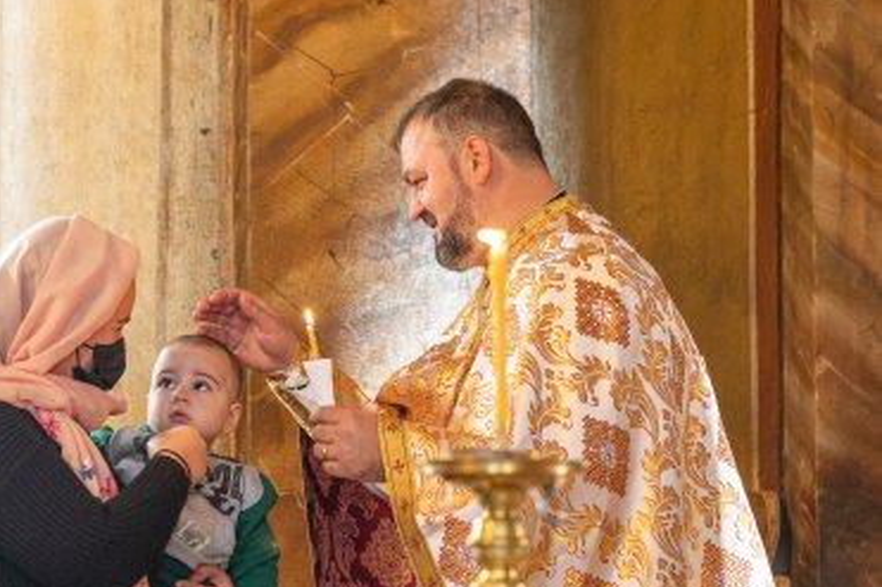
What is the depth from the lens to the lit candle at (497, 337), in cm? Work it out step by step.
Opposite edges: (489, 227), (508, 446)
True size across the line of sight ≈ 20.9 cm
Apparent size = √((508 - 489)² + (446 - 227)²) = 220 px
Focal length ≈ 2040 px
Depth = focal length · true size / apparent size = 2040 · 20.9 / 220 = 193.8 cm
